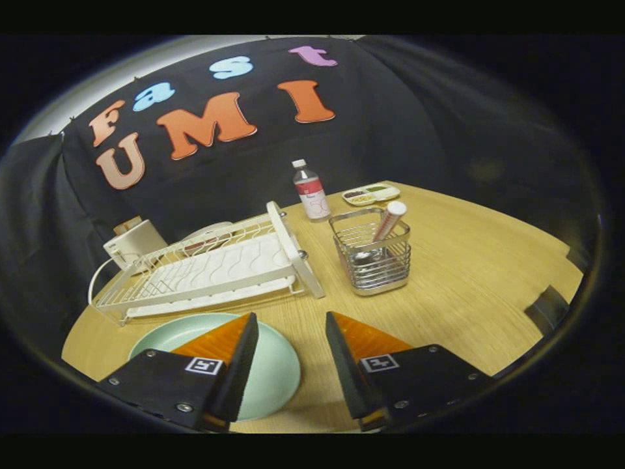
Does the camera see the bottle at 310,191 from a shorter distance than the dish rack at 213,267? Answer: No
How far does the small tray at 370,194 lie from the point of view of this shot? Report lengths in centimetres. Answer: About 59.4 cm
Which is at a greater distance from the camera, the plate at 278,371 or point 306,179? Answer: Point 306,179
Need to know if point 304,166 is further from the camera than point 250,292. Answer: Yes
